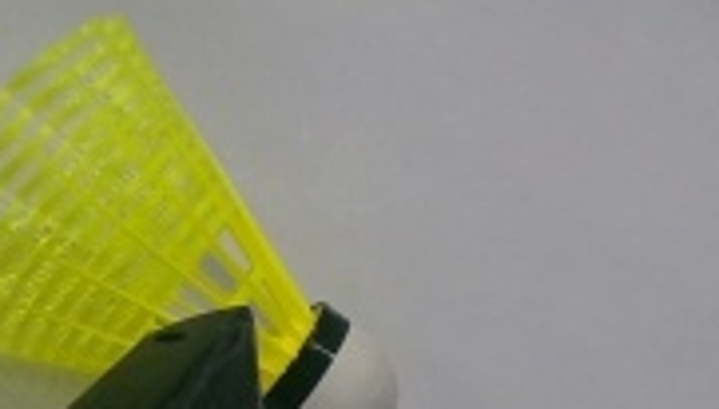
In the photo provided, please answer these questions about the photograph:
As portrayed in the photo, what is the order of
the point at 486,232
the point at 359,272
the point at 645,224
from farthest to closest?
1. the point at 645,224
2. the point at 486,232
3. the point at 359,272

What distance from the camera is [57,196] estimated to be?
134 millimetres

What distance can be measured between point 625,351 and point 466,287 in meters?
0.044

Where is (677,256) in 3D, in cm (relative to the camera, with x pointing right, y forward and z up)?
(9.5, 24.7, -1.5)

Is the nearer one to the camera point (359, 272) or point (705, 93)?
point (359, 272)

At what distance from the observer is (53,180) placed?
13.3cm

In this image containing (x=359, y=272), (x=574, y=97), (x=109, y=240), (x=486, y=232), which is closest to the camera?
(x=109, y=240)

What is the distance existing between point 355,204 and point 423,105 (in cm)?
5.6

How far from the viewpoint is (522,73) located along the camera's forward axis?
0.983 ft

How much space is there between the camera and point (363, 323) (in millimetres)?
194

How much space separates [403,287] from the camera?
0.677 ft

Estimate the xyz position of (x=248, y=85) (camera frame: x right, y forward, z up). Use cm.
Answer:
(-2.9, 24.8, 3.2)

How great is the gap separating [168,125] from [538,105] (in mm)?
168

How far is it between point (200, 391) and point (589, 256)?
0.570 feet

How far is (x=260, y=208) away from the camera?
0.213 meters

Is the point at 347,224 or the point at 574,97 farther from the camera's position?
the point at 574,97

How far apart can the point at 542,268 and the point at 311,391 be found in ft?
0.322

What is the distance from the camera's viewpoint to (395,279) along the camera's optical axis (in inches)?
8.17

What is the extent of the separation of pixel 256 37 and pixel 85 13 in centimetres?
4.5

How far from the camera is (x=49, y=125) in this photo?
133 millimetres

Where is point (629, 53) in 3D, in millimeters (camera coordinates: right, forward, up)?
(107, 338, 60)

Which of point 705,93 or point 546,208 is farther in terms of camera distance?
point 705,93

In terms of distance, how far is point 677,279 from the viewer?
9.44 inches
